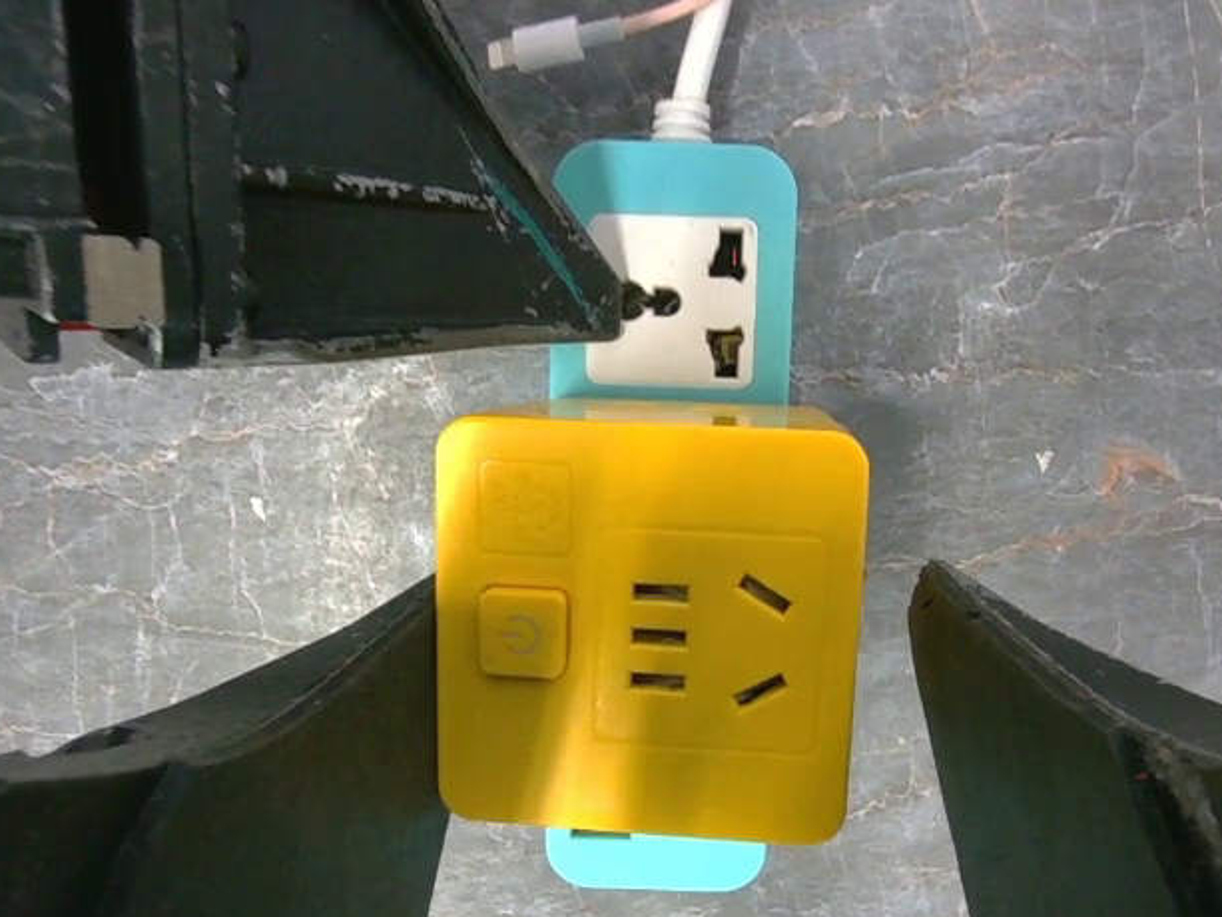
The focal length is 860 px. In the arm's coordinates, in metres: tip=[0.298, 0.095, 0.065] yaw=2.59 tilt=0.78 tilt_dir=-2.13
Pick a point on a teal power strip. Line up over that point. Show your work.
Teal power strip: at (630, 178)
Spot straight below the gripper: (696, 578)
Gap right in the image: about -0.013 m
Gap up in the image: about 0.073 m
Image right, in the arm's axes = (cos(yaw), sin(yaw)) = (cos(2.59), sin(2.59)) = (-0.852, 0.524)
Image up, in the arm's axes = (-sin(yaw), cos(yaw)) = (-0.524, -0.852)
Move = gap right * image right + gap up * image up = -0.013 * (-0.852, 0.524) + 0.073 * (-0.524, -0.852) = (-0.027, -0.069) m
New position = tip + move = (0.298, 0.095) + (-0.027, -0.069) = (0.271, 0.026) m
Distance to move = sqrt((-0.027)^2 + (-0.069)^2) = 0.074 m
Lined up before moving (within 0.02 m)? 0.074 >= 0.02, so no
